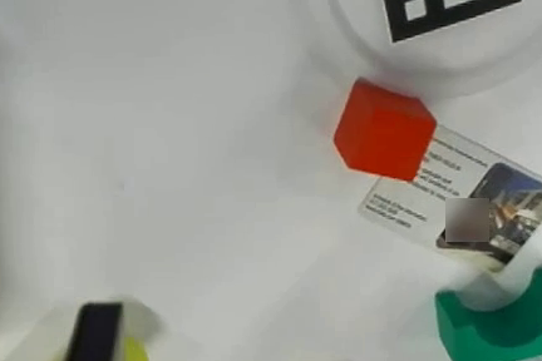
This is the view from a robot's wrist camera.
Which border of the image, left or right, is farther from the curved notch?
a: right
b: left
b
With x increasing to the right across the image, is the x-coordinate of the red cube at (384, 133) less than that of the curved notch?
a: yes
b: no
a
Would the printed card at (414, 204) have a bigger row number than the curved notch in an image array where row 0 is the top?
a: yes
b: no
b
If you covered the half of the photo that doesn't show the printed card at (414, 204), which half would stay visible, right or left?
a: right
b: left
a
